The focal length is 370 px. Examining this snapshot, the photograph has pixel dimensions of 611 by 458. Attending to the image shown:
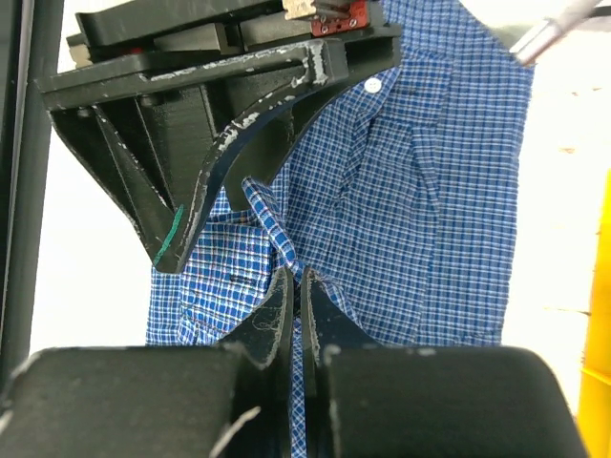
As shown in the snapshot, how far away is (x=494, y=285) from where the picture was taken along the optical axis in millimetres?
292

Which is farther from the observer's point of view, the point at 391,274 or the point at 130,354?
the point at 391,274

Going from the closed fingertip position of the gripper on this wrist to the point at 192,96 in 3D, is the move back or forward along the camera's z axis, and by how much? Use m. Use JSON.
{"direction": "back", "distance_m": 0.033}

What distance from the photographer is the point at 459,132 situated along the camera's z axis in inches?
11.92

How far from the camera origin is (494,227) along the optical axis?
0.295 metres

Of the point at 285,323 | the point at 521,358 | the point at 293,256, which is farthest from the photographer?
the point at 293,256

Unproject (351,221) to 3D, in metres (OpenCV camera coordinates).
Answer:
(0.038, -0.007, 0.296)

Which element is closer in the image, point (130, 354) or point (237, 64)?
point (130, 354)

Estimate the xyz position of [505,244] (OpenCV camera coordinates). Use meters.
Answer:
(0.160, 0.012, 0.293)

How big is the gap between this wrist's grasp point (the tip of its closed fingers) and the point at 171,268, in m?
0.057

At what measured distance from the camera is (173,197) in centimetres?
14.2

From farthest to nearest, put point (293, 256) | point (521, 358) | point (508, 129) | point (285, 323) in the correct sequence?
1. point (508, 129)
2. point (293, 256)
3. point (285, 323)
4. point (521, 358)

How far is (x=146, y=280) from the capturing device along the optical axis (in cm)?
31.4

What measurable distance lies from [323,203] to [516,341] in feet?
0.668

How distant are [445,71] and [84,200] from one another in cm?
31.2

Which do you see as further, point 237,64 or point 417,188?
point 417,188

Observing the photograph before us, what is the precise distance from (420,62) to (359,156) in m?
0.087

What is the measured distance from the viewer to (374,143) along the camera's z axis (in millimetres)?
298

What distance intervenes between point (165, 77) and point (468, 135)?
0.866ft

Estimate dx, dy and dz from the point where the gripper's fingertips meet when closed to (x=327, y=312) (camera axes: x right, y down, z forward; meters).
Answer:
(0.008, 0.001, -0.049)

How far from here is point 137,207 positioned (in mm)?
151

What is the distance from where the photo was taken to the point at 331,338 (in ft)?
0.272

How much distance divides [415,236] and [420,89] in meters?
0.116

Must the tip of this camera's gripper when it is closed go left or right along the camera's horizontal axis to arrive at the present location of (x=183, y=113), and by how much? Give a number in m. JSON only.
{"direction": "left", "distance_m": 0.037}

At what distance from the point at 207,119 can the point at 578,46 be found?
34.8 cm

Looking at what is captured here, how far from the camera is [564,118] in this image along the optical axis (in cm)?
31.3

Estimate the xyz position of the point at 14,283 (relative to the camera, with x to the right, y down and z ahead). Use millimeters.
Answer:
(-248, 46, 316)
